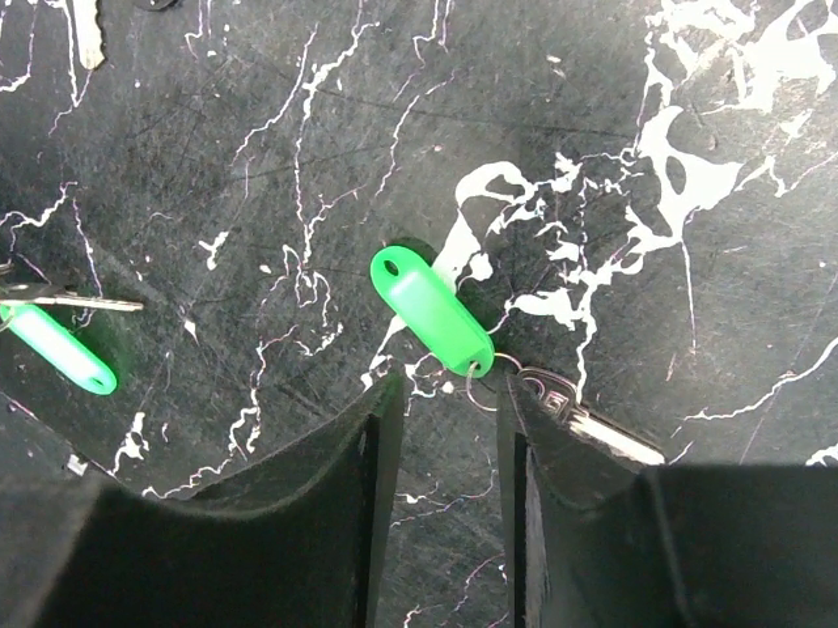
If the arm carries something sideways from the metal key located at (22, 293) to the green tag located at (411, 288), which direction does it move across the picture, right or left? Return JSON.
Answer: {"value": "right"}
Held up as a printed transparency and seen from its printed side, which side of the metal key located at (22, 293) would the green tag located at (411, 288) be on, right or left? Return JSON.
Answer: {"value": "right"}
